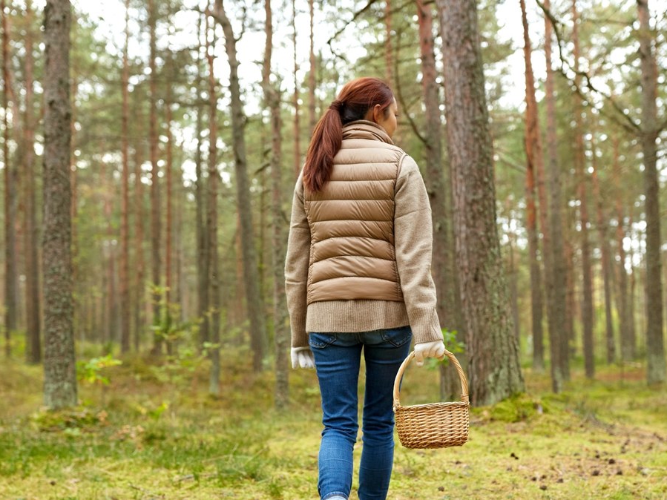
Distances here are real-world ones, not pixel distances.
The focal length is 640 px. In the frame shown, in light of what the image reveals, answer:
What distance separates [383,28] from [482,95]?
9031mm

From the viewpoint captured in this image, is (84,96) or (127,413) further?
(84,96)

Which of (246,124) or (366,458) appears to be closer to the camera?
(366,458)

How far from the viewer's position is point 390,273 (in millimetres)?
2896

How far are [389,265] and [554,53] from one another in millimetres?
13690

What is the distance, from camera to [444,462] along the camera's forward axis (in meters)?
5.02

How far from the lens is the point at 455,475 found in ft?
15.0

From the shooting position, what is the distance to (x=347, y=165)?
9.74 feet

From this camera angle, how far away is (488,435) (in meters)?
6.05

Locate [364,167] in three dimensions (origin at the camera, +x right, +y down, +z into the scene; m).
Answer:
(0.15, -0.38, 2.95)

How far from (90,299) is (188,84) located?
1698 centimetres

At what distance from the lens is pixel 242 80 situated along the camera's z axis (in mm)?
14747

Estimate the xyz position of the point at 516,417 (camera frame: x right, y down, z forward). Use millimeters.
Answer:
(1908, 1741, 6518)

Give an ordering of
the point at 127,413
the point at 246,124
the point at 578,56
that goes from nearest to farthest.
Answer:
the point at 127,413 < the point at 246,124 < the point at 578,56

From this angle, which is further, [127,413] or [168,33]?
[168,33]

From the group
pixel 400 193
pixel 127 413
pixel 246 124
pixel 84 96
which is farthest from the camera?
pixel 84 96

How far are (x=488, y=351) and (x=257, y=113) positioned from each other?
12.6 m

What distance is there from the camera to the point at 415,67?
17.2 m

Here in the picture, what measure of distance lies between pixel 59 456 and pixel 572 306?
25.1 meters

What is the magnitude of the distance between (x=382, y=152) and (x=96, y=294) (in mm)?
25496

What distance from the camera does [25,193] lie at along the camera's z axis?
20.0 meters

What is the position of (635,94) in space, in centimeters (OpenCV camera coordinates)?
(923, -475, 1895)

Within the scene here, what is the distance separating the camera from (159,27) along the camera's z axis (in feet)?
59.5
